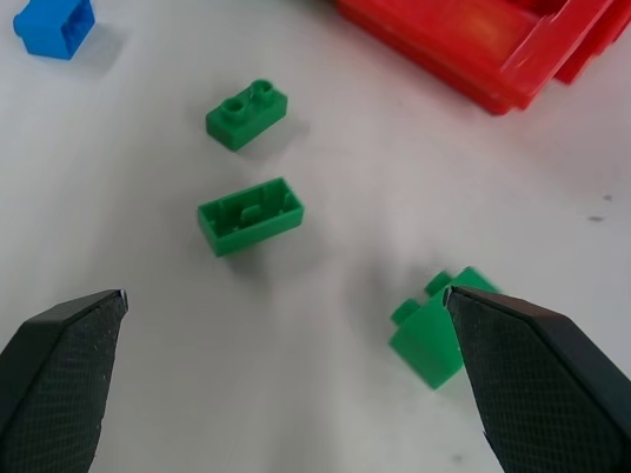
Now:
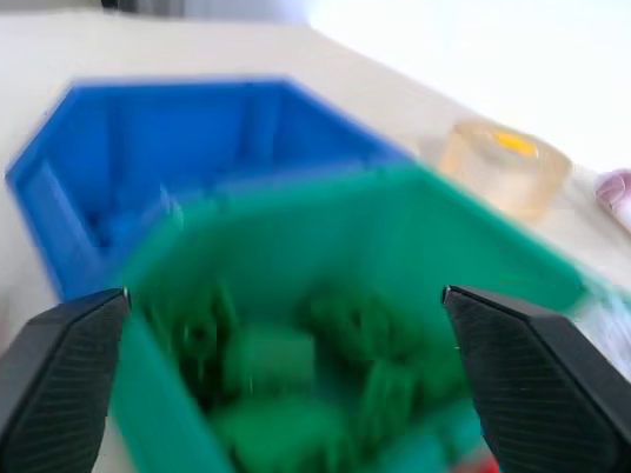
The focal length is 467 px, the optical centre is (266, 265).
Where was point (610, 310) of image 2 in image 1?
out of view
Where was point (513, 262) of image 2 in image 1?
out of view
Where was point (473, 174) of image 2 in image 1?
out of view
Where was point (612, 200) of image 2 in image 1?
out of view
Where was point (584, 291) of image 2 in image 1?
out of view
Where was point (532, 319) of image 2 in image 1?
on the gripper
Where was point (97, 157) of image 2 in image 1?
out of view
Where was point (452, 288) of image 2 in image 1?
on the gripper
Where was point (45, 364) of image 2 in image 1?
on the gripper
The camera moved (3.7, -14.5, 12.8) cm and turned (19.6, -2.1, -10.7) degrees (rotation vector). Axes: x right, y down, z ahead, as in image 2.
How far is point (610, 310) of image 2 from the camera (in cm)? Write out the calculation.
Same point in image 1: out of view, so can't triangulate
Estimated depth ~ 18.8 cm
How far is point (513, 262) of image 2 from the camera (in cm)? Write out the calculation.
Same point in image 1: out of view, so can't triangulate
Estimated depth ~ 21.6 cm
